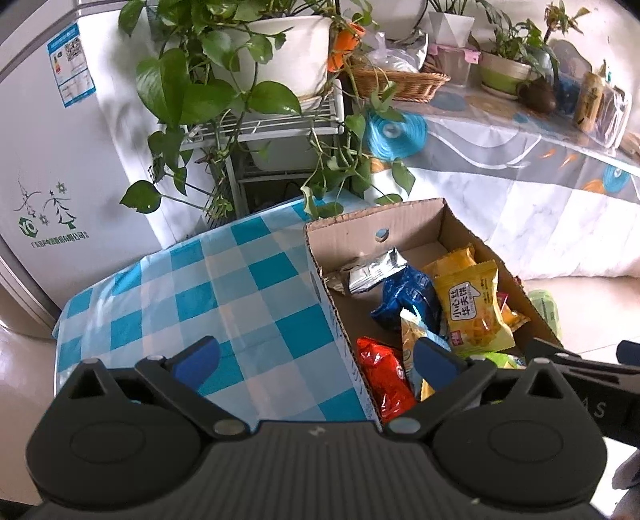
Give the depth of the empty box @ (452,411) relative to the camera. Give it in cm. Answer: Empty box not found
Point to a blue-checked tablecloth. Answer: (224,288)
